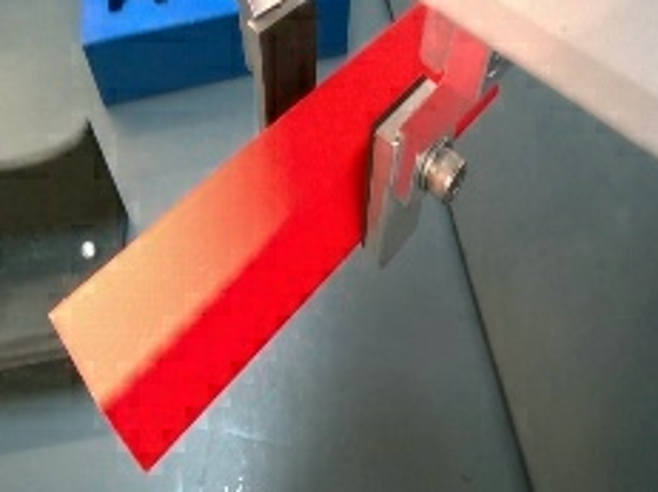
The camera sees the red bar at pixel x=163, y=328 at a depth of 10 cm.
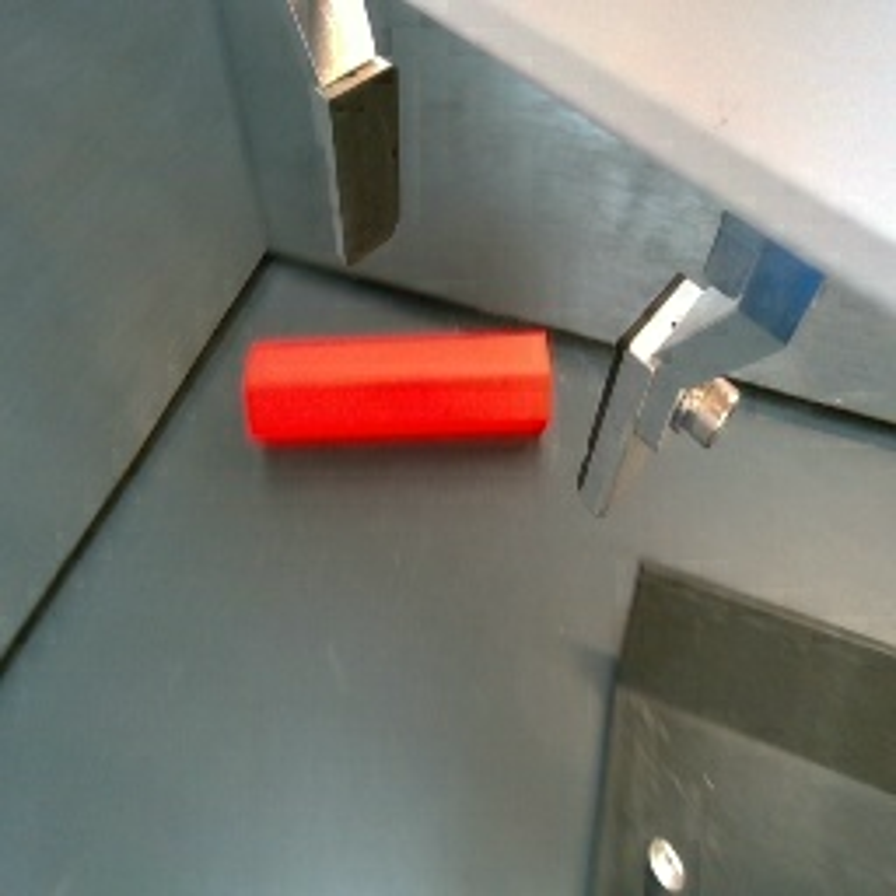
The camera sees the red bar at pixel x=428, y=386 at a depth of 27 cm.
